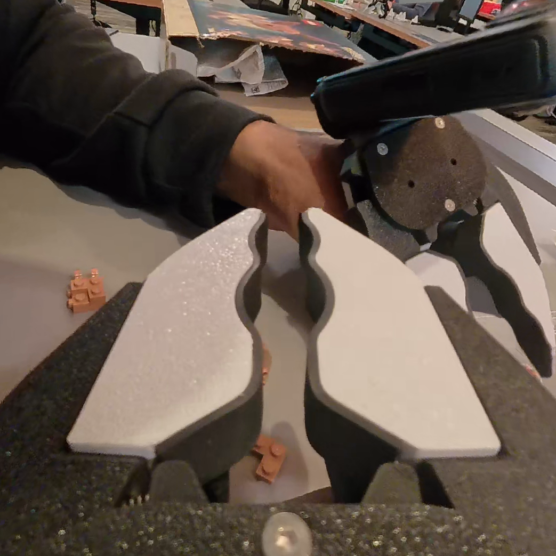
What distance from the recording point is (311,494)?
0.588 ft

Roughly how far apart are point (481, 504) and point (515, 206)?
0.198 meters

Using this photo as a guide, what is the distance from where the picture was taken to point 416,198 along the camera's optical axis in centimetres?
19.1

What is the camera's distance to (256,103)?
20.90 inches

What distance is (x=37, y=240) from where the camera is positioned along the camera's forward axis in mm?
265

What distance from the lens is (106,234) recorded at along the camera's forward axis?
0.281m

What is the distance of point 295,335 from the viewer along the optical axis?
243mm

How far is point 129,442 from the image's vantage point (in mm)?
66

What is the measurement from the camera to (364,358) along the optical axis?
0.079m

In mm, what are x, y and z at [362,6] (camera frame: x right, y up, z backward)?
(696, 2253, -3357)

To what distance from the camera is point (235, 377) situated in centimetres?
7.6

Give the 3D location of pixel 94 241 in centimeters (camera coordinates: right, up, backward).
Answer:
(-11.7, 2.5, -27.3)

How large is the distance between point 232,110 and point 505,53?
0.175 meters

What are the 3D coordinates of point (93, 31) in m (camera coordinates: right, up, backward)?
(-0.137, 0.183, -0.305)

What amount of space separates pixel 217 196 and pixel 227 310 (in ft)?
0.698
